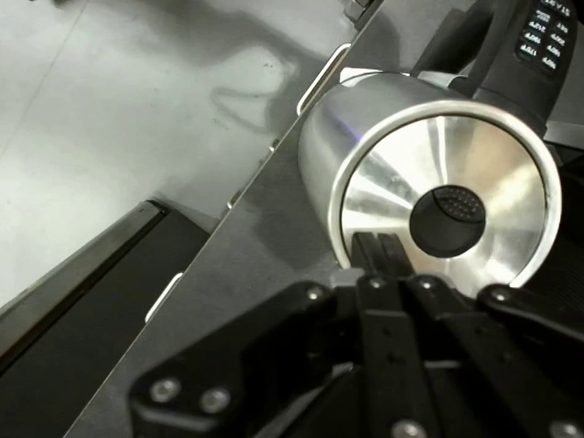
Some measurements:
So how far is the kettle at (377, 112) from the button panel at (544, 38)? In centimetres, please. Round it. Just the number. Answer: 9
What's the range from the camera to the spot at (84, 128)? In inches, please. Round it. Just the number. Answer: 52
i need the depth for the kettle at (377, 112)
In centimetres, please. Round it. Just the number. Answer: 23
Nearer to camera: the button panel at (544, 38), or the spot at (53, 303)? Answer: button panel at (544, 38)
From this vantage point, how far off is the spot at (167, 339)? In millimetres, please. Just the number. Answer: 505
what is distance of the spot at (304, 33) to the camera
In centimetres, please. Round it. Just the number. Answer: 124
